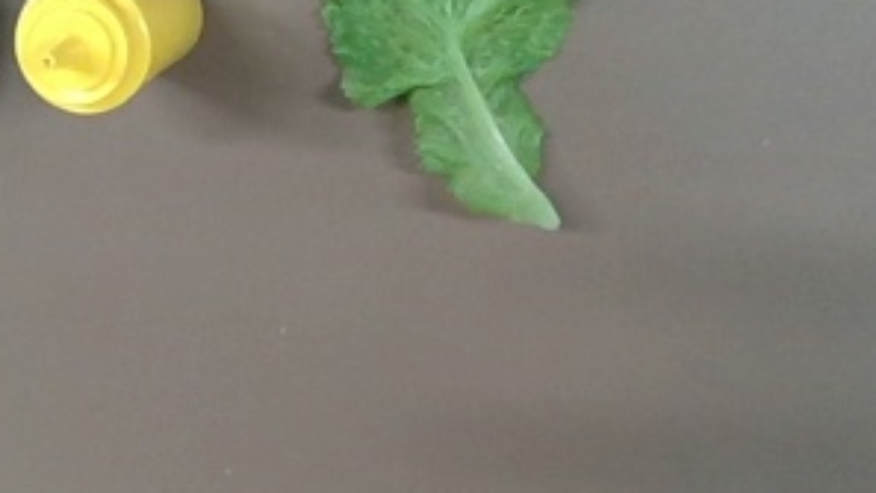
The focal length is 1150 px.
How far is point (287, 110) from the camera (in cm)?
53.6
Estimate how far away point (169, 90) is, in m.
0.536
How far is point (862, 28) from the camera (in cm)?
50.7
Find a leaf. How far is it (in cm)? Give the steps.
Pixel: (458, 16)
Opposite edges: (323, 17), (560, 43)
Size in the image = sqrt((560 - 323)^2 + (43 - 17)^2) = 238 px
Real size ≈ 10.8 cm
Distance = focal length * real size / size in the image = 1150 * 10.8 / 238 = 52.2 cm
